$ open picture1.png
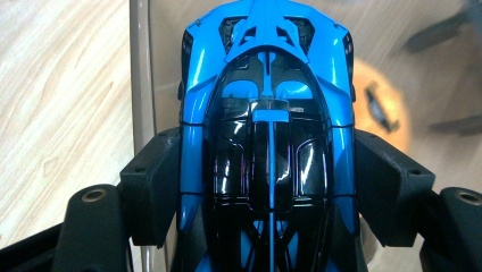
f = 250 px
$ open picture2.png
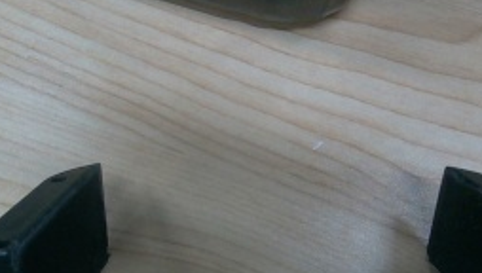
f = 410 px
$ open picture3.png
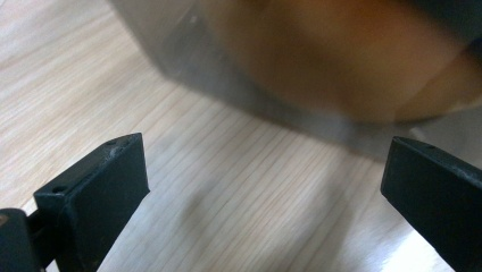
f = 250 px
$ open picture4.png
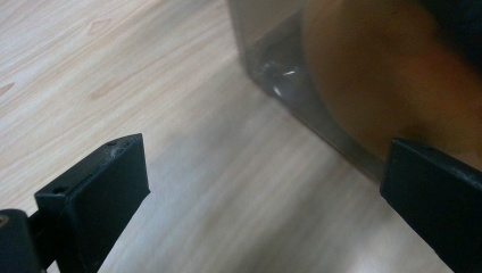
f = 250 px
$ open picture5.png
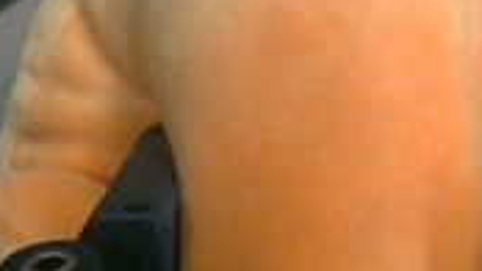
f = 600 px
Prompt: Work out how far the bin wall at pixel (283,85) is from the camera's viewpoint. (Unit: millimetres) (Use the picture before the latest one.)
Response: Approximately 165 mm.

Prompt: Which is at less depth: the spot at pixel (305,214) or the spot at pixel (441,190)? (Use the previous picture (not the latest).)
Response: The spot at pixel (441,190) is the nearer one.

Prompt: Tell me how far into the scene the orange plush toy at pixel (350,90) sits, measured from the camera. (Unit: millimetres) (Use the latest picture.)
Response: Approximately 77 mm.

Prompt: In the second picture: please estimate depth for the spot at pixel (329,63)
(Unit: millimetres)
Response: The spot at pixel (329,63) sits about 132 mm away.

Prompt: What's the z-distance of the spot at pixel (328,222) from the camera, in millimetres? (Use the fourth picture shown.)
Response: I'd say 129 mm.

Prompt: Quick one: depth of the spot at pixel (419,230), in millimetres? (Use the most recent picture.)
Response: Roughly 75 mm.

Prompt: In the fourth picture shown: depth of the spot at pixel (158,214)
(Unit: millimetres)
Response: It's about 135 mm away.

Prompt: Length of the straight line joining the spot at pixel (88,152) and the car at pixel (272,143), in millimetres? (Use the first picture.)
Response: Roughly 226 mm in a straight line.

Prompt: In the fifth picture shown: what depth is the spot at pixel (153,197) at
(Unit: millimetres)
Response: Its depth is about 78 mm.

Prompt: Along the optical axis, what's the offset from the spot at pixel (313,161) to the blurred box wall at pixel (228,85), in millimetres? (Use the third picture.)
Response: Roughly 20 mm farther from the camera.

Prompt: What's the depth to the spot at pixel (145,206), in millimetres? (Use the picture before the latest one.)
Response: It's roughly 137 mm from the lens.

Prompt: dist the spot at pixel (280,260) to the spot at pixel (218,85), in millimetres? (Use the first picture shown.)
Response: About 62 mm, straight-line.

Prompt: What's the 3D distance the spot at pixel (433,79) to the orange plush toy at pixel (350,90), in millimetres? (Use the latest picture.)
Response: My estimate is 12 mm.

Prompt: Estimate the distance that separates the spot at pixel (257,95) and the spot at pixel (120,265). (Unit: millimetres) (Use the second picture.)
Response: It's about 62 mm.

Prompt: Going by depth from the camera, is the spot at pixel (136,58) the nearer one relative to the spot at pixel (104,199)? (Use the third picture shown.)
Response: no

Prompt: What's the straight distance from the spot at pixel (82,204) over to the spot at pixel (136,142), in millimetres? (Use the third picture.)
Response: Around 29 mm.

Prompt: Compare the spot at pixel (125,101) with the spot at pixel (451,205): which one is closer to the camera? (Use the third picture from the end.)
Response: The spot at pixel (451,205) is nearer the lens.

